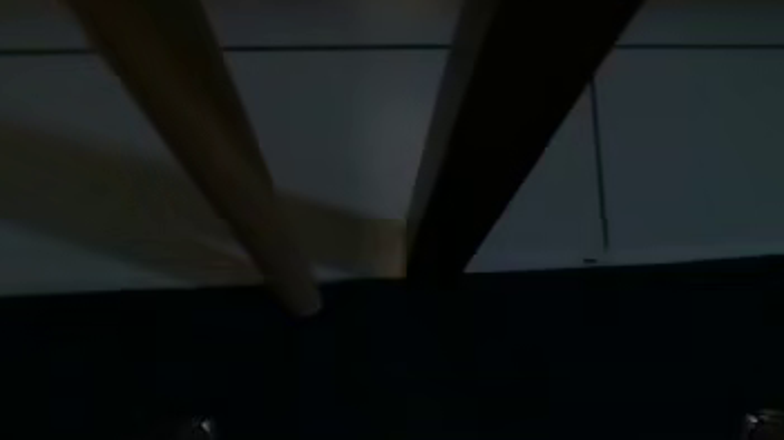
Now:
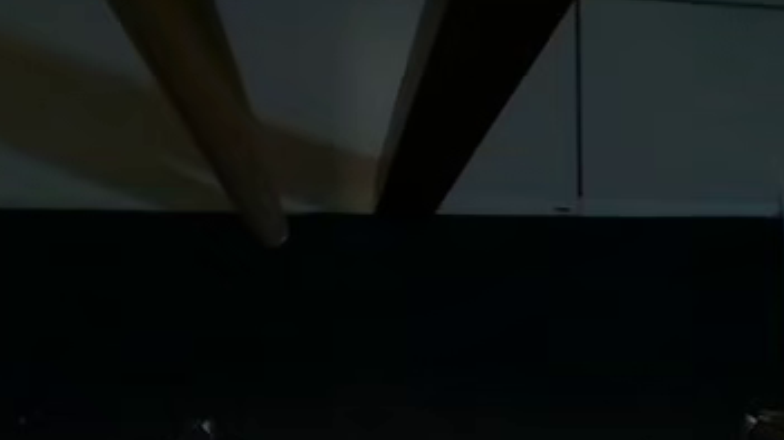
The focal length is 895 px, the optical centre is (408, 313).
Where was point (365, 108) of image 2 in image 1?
[388, 174]
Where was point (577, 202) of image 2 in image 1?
[604, 253]
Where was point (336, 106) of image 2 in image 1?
[359, 174]
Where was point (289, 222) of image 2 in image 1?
[321, 291]
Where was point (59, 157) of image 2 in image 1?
[93, 242]
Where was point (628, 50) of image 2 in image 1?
[644, 99]
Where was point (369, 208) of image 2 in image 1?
[400, 272]
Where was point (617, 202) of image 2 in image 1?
[644, 249]
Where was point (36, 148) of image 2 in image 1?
[72, 235]
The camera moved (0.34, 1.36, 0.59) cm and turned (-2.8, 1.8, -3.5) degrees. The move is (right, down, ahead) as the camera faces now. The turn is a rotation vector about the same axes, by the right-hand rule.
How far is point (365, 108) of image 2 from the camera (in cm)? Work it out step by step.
Match in image 1: (388, 174)
Lens distortion: small
Without the rotation = (388, 174) rotated by (2.8, -1.8, 3.5) degrees = (370, 127)
Disparity in y = 127 - 108 = 19 px
Pixels from centre = 127 - 313 = -186 px
Depth = (focal length * move down - pixels from centre * move ahead) / disparity = (895 * 1.36 - (-186) * 0.59) / 19 = (1217.2 - (-109.74)) / 19 = 1326.94 / 19 = 69.8 cm
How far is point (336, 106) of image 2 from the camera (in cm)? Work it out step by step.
Match in image 1: (359, 174)
Lens distortion: small
Without the rotation = (359, 174) rotated by (2.8, -1.8, 3.5) degrees = (340, 125)
Disparity in y = 125 - 106 = 19 px
Pixels from centre = 125 - 313 = -188 px
Depth = (focal length * move down - pixels from centre * move ahead) / disparity = (895 * 1.36 - (-188) * 0.59) / 19 = (1217.2 - (-110.92)) / 19 = 1328.12 / 19 = 69.9 cm
